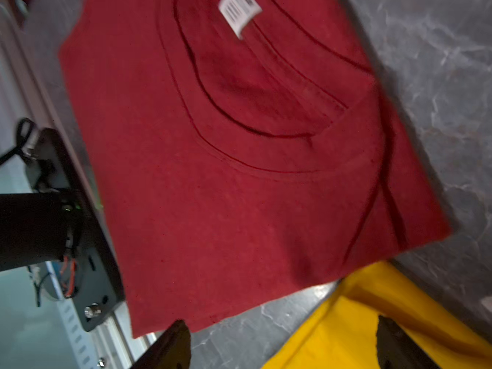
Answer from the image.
Aiming the tool tip at the dark red t-shirt near (264, 187) without moving forward requires ten millimetres left and twenty-four millimetres up.
For the fingertips to be even with the white paper label near (239, 7), the arm must advance one hundred twenty-three millimetres.
The tool-frame vertical offset from the gripper line to the white paper label near (239, 7) comes out to one hundred fifteen millimetres up.
In the pointing direction, the distance still to close between the jaws and the dark red t-shirt near (264, 187) is seventy-four millimetres.
The off-center distance of the white paper label near (239, 7) from the gripper centerline is twenty-six millimetres left.
